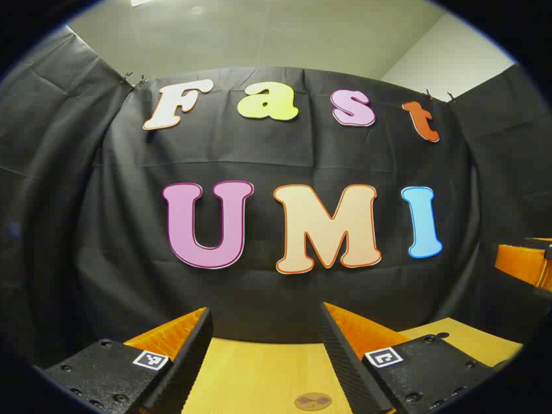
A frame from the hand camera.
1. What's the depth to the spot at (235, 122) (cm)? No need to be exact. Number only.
73
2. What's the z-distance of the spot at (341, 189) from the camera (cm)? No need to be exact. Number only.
69
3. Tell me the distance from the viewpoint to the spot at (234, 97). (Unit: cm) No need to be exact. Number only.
75
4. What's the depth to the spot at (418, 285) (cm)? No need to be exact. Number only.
63
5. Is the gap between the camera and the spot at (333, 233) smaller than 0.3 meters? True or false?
false
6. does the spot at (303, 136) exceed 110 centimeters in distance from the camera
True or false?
false
